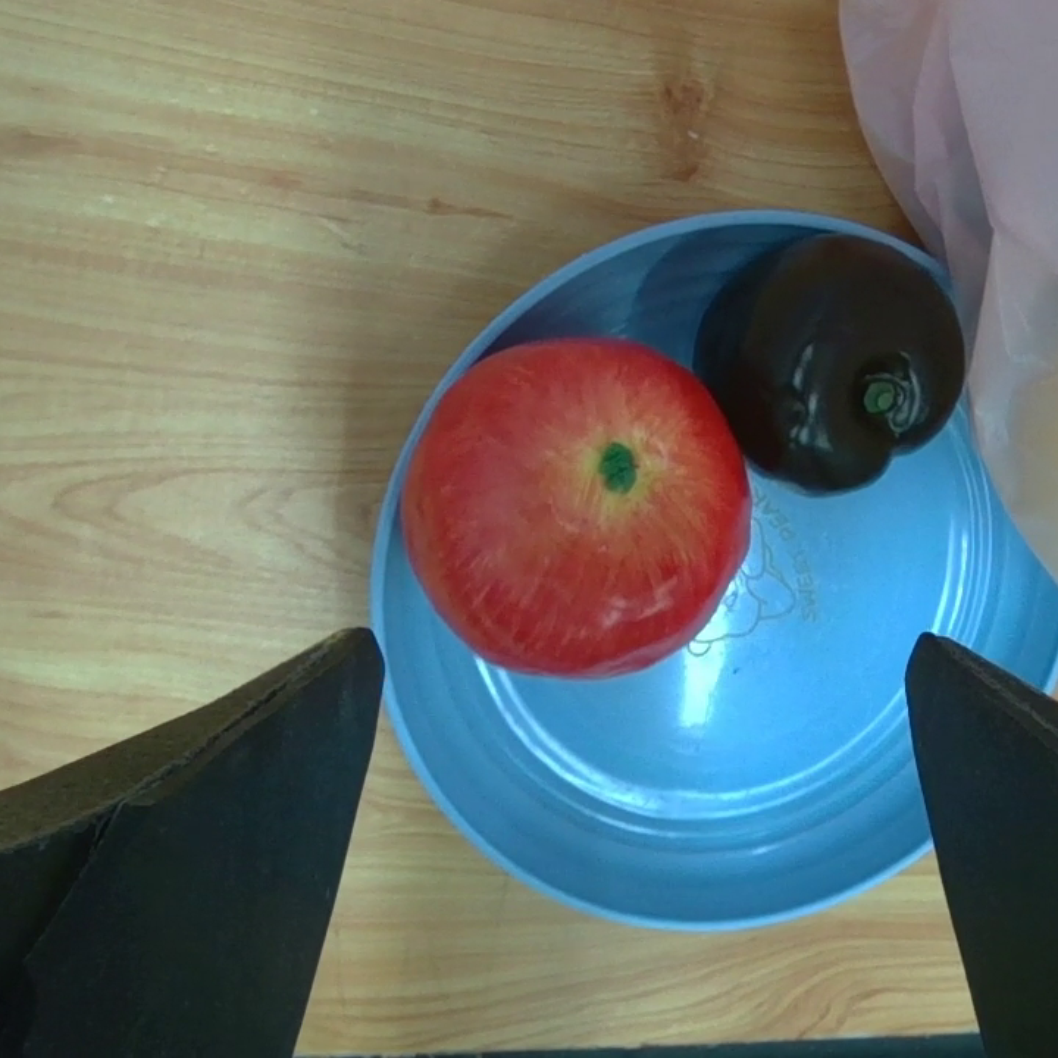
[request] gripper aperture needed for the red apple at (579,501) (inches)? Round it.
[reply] 3
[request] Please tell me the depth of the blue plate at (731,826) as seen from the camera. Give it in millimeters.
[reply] 294
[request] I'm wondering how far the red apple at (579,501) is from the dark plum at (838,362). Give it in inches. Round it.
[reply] 3
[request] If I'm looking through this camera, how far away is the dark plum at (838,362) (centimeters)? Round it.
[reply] 21
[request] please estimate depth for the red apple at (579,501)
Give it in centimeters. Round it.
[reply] 19
